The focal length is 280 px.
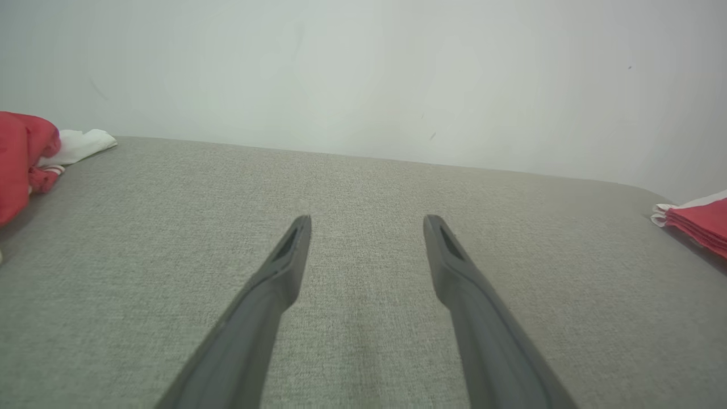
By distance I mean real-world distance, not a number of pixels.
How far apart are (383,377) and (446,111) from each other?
0.508 metres

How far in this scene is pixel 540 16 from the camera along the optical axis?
1.533 ft

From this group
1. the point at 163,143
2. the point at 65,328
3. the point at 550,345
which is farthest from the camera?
the point at 163,143

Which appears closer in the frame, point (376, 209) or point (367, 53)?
point (376, 209)

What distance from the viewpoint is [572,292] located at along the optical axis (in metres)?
0.217

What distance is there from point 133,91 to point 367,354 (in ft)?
1.825

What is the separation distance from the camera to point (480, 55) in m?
0.489

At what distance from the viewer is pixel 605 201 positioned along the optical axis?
388 mm

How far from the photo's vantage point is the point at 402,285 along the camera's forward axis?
7.62 inches

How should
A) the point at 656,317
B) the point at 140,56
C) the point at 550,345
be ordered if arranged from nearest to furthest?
the point at 550,345 < the point at 656,317 < the point at 140,56

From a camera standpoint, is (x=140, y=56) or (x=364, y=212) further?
(x=140, y=56)

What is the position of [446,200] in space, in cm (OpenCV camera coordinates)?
(8.9, -1.9, 30.5)

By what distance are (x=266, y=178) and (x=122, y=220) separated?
0.124 meters

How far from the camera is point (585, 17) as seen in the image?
0.477 metres

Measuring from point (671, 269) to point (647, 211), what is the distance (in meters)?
0.173

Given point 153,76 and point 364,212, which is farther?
point 153,76

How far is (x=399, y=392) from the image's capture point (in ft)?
0.461

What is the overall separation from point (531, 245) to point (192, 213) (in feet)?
0.982

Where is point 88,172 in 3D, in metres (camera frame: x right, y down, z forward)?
(-0.266, -0.044, 0.255)

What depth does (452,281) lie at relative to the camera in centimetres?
7.9

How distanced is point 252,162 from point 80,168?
16.2 cm

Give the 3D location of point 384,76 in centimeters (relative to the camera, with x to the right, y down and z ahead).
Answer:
(3.4, -24.7, 48.7)

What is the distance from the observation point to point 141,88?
1.446 feet
